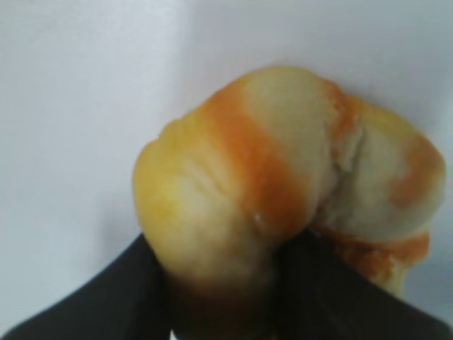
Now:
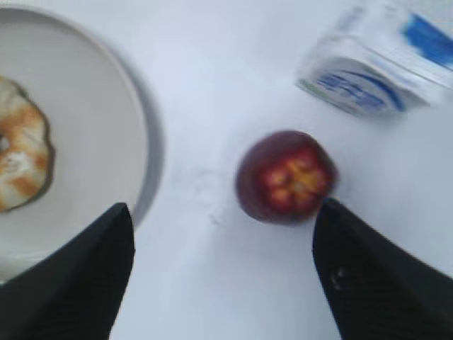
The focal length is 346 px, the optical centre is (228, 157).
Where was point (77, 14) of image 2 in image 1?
out of view
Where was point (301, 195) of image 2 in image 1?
out of view
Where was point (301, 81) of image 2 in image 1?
out of view
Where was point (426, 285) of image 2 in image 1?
on the gripper
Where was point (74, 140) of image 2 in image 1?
out of view
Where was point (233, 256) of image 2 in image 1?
out of view
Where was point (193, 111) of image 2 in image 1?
out of view
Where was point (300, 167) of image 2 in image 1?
out of view
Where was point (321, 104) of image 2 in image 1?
out of view
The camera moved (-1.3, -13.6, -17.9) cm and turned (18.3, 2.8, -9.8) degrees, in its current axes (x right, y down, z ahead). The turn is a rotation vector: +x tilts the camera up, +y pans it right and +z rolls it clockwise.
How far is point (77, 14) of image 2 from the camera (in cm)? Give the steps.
Same point in image 1: out of view, so can't triangulate
Estimated depth ≈ 27.0 cm
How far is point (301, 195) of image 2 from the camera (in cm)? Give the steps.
Same point in image 1: out of view, so can't triangulate
Estimated depth ≈ 19.0 cm
